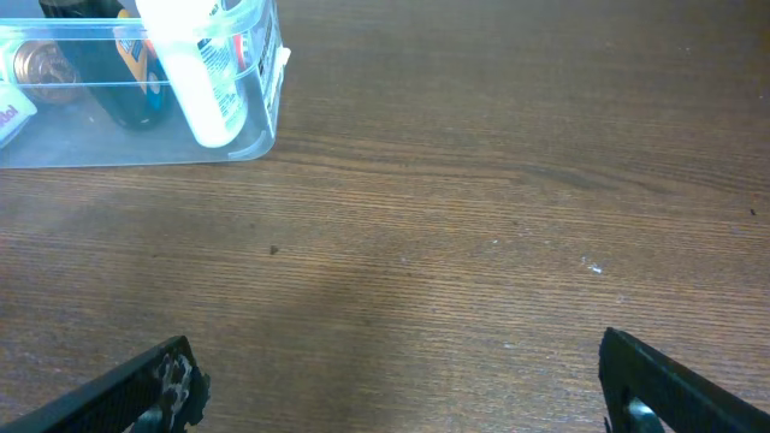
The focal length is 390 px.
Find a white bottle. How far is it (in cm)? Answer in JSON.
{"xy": [199, 60], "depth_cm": 18.6}
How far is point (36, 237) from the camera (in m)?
0.219
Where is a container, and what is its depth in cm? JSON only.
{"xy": [132, 90], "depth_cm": 19.9}
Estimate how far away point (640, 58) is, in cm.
33.7
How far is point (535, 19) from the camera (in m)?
0.366
